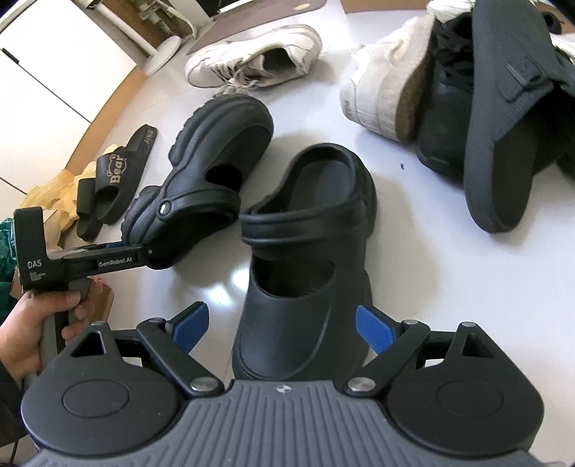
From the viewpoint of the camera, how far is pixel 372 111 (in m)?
0.258

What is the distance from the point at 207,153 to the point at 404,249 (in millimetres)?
238

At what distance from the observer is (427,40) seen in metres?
0.231

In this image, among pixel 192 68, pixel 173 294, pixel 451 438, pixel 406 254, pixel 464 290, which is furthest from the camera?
pixel 192 68

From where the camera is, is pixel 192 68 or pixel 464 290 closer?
pixel 464 290

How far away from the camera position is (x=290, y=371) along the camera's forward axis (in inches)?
7.02

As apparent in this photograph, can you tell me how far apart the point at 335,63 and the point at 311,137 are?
0.667ft

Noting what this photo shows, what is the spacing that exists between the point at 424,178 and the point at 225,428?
0.305 m

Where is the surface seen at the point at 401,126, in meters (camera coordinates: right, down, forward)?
(0.125, -0.125, 0.252)

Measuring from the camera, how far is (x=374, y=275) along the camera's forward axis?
0.845ft

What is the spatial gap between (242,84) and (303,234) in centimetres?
36.6

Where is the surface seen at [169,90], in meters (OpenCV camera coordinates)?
(-0.385, -0.497, 0.713)

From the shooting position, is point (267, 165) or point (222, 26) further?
point (222, 26)

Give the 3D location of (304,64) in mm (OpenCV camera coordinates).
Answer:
(29, -300, 381)

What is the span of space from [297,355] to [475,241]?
0.676ft

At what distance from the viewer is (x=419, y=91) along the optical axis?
0.781 feet

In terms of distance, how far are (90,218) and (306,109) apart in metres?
0.548

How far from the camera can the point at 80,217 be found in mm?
554

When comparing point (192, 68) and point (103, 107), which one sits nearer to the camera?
point (192, 68)

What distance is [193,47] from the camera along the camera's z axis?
853 mm

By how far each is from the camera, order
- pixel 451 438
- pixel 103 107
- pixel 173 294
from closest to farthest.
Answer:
1. pixel 451 438
2. pixel 173 294
3. pixel 103 107

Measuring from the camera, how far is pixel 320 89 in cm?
40.0

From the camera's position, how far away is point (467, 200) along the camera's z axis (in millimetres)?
198
